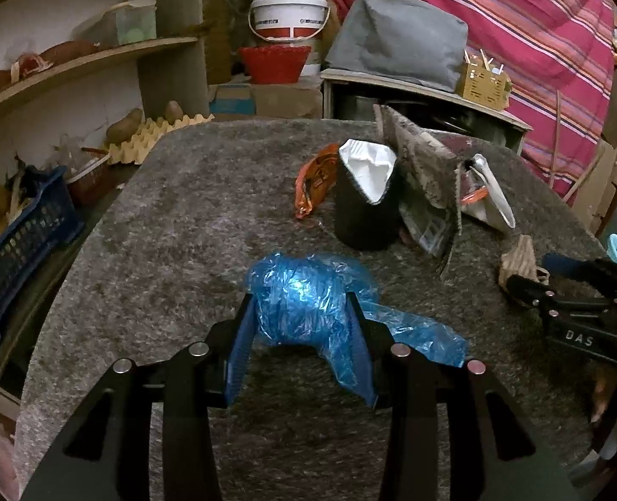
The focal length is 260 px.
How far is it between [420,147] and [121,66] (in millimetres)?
893

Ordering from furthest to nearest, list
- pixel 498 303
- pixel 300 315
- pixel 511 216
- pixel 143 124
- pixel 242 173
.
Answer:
pixel 143 124 > pixel 242 173 > pixel 511 216 > pixel 498 303 > pixel 300 315

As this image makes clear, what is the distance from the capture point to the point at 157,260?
0.19 metres

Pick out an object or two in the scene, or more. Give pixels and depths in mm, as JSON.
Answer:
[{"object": "crinkled blue plastic bag", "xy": [298, 301], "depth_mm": 107}]

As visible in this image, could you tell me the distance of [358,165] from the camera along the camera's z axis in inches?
7.17

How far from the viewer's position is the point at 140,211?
0.782ft

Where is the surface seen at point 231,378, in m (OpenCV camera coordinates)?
(-0.022, 0.037, 0.067)

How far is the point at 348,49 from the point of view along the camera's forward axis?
2.480ft

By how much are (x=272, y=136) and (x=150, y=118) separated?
61.6cm

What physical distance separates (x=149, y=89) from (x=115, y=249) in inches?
29.78

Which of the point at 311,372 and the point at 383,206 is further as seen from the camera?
the point at 383,206

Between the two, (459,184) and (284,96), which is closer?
(459,184)

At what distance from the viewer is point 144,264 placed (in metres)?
0.19

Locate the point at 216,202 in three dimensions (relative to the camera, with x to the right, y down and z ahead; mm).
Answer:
(-94, -49, 255)

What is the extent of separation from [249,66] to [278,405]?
2.784ft

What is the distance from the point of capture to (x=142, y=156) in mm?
510

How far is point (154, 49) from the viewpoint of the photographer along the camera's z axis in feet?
1.42

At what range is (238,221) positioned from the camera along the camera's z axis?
236 millimetres
